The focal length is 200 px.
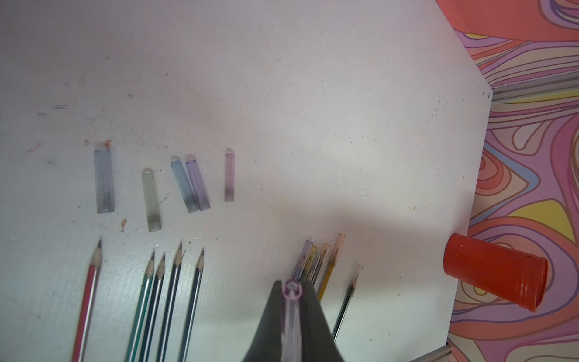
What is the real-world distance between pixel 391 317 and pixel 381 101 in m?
0.39

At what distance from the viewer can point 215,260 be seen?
0.716 ft

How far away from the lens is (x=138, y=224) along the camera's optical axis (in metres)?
0.18

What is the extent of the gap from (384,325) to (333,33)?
19.05 inches

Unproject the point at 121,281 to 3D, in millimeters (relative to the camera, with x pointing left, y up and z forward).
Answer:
(145, -81, 178)

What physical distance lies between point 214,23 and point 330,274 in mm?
321

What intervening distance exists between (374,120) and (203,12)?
0.879 feet

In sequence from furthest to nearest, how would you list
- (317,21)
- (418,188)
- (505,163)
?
(505,163)
(418,188)
(317,21)

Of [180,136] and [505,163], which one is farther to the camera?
[505,163]

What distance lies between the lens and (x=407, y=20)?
1.164 feet

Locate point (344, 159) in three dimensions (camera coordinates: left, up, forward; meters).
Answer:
(-0.082, 0.031, 0.303)

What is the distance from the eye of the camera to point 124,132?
169 millimetres

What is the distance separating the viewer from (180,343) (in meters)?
0.21

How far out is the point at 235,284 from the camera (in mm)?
232

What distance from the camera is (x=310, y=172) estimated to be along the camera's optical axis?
272 millimetres

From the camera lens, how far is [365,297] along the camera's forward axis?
1.179 feet

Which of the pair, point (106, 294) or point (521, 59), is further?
point (521, 59)

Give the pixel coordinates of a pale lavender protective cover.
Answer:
[291,301]
